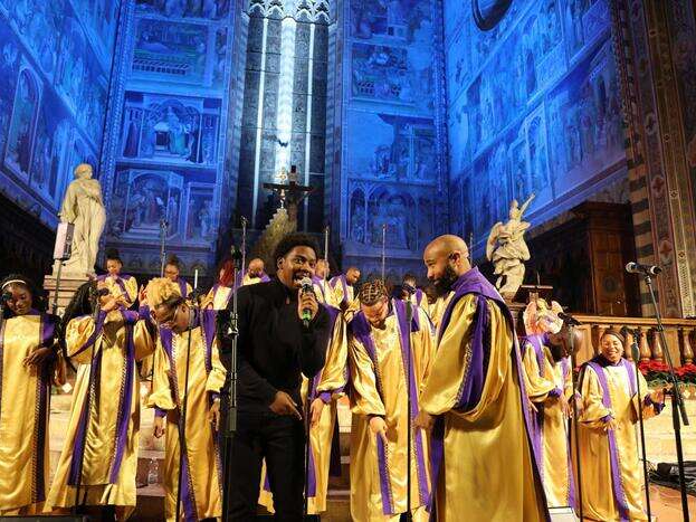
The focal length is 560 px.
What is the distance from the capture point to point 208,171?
56.1ft

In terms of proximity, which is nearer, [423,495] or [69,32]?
[423,495]

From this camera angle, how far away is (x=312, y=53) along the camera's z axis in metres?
19.7

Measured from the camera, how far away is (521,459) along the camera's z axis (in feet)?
8.21

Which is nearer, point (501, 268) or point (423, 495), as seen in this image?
point (423, 495)

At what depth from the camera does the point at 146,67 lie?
1762 cm

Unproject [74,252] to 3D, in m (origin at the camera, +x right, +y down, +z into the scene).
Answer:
(-4.41, -0.14, 9.01)

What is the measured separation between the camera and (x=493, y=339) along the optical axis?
8.24ft

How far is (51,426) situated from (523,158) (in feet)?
38.7

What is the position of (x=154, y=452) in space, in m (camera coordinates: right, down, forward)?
(-1.71, 1.69, 4.94)

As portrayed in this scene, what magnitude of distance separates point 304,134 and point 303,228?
10.8ft

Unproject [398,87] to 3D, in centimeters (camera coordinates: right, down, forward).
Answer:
(172, -593, 1903)

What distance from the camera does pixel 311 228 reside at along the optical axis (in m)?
18.3

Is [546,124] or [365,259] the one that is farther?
[365,259]

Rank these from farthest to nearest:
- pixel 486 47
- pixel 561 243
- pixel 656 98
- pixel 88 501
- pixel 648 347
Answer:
pixel 486 47, pixel 561 243, pixel 656 98, pixel 648 347, pixel 88 501

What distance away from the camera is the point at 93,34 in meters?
15.4

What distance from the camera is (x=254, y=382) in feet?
7.95

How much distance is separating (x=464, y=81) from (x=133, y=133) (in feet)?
34.2

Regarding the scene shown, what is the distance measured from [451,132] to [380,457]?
16045 millimetres

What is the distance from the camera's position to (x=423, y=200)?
18270 mm

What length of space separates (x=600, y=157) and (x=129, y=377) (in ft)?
32.6

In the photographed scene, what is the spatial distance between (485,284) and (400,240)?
15197 millimetres

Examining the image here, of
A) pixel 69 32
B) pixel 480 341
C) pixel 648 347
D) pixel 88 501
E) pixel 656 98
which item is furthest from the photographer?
pixel 69 32
